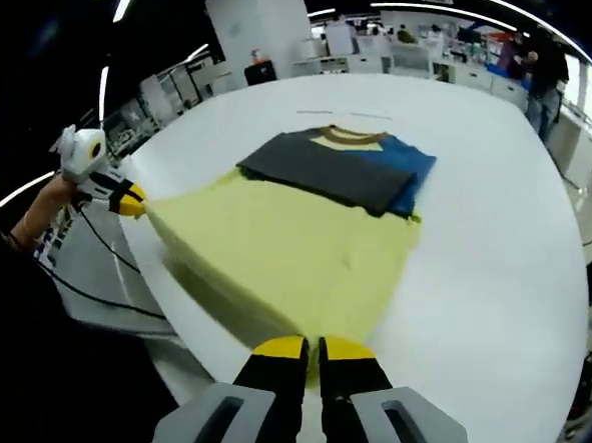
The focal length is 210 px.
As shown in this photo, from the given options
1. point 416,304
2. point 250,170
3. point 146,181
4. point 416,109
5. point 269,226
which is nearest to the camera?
point 416,304

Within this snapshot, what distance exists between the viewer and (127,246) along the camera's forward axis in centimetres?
38.8

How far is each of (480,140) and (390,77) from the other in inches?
25.47

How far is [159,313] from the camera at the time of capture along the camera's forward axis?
0.830 feet

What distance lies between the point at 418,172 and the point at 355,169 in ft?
0.31

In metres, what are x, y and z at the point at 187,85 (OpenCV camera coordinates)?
(-3.006, -3.787, 4.410)

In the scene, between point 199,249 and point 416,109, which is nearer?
point 199,249

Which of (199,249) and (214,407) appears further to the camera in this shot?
(199,249)

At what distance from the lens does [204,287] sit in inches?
9.77

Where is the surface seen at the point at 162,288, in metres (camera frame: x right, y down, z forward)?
(-0.208, 0.099, 0.271)

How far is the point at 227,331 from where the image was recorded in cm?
20.0

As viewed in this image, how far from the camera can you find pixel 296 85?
89.6 cm

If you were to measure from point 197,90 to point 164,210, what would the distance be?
6.25 meters

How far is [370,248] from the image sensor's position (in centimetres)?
19.8

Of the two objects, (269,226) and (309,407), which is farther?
(269,226)

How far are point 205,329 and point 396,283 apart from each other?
21.3 centimetres

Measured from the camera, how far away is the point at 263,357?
0.08 metres

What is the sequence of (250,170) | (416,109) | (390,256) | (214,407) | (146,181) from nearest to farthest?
(214,407) < (390,256) < (250,170) < (416,109) < (146,181)

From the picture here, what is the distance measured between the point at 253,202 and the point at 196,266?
0.375ft

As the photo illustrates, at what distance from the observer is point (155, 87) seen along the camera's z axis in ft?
12.92

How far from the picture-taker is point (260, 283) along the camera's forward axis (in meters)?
0.16

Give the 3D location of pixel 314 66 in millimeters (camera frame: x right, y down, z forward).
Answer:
(207, -2152, 2355)

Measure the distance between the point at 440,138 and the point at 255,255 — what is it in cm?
40.0
